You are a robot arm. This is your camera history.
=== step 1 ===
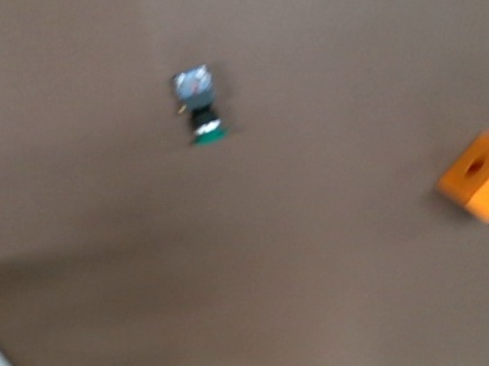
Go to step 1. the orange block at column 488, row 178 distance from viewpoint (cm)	53
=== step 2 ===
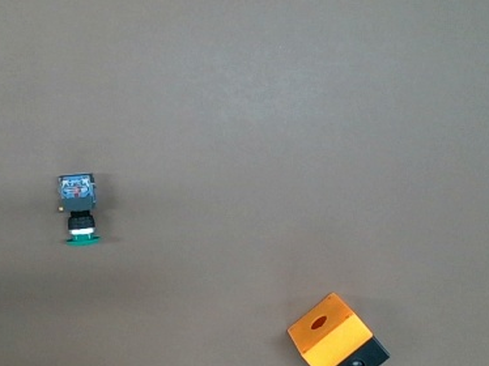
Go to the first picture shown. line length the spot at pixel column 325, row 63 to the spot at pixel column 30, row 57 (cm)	32
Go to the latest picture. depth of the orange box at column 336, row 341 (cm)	54
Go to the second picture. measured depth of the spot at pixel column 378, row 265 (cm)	61
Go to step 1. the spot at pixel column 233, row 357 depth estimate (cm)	66
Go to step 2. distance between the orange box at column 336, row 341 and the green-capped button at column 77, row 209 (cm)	31
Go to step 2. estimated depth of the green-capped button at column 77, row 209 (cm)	54
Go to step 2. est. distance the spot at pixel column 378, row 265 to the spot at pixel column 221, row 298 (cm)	19
